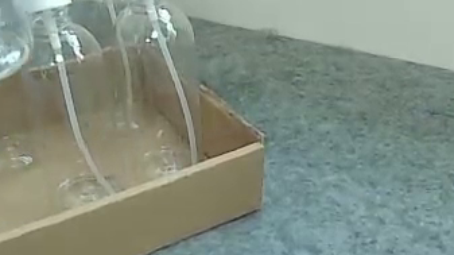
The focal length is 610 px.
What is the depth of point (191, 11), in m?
0.53
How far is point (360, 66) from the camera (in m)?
0.44
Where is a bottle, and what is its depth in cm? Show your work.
Pixel: (154, 31)
Opposite edges: (118, 35), (189, 21)
Size in the image = √((189 - 118)² + (35 - 21)²) = 72 px
Real size ≈ 3.5 cm
Distance from the camera = focal length × real size / size in the image = 610 × 3.5 / 72 = 29.7 cm
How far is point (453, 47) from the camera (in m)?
0.43
